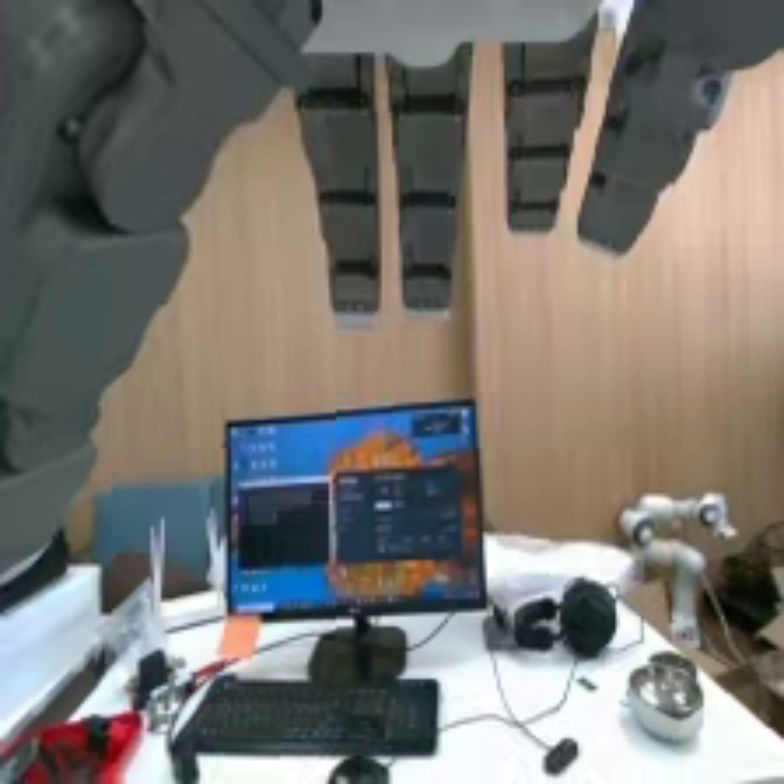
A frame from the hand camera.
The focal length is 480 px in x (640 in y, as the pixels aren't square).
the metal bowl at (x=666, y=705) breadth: 10 cm
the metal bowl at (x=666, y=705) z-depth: 74 cm
